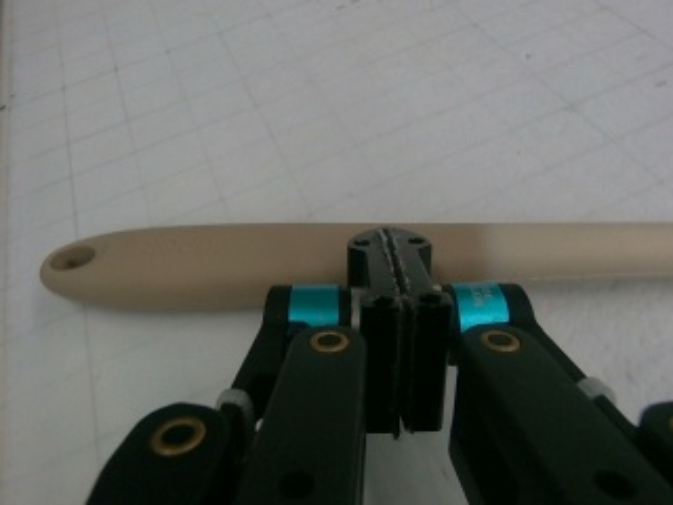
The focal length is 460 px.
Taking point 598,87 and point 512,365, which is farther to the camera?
point 598,87

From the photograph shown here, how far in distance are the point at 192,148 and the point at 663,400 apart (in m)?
0.156

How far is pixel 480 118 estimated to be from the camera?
0.504 feet

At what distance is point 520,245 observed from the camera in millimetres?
103

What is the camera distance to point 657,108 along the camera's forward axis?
0.146 metres

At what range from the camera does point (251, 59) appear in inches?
7.47

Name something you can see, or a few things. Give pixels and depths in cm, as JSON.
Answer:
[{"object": "handle", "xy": [209, 261], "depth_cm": 10.6}]

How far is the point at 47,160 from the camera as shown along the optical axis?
0.171 m

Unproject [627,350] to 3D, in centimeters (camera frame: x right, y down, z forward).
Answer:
(6.8, 2.3, 10.6)

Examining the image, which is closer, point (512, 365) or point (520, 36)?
point (512, 365)

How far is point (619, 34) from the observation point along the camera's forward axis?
0.553ft

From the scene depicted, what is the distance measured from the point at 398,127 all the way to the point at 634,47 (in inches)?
3.64

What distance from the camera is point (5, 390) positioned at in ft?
0.396

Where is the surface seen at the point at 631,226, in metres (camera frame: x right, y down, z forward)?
(0.068, -0.006, 0.104)

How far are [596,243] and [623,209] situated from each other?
3.7 cm

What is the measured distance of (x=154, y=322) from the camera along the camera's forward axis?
12.6 centimetres

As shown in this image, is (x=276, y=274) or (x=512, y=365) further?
(x=276, y=274)

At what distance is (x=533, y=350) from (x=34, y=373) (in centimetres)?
12.5
